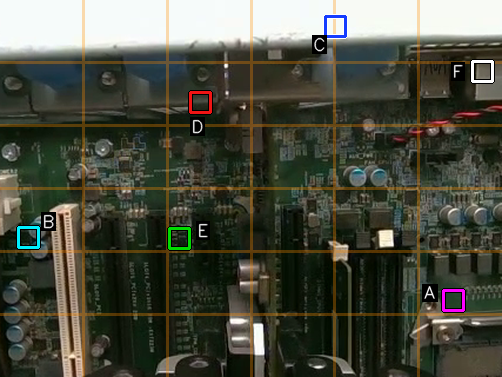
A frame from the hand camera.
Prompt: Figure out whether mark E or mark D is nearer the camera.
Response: mark D

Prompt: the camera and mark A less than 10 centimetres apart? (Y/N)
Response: N

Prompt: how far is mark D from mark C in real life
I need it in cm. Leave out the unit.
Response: 4.6

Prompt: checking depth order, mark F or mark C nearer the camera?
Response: mark C

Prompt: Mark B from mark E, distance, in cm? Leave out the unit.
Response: 6.9

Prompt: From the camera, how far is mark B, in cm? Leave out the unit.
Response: 20.7

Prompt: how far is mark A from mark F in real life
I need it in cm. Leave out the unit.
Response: 11.0

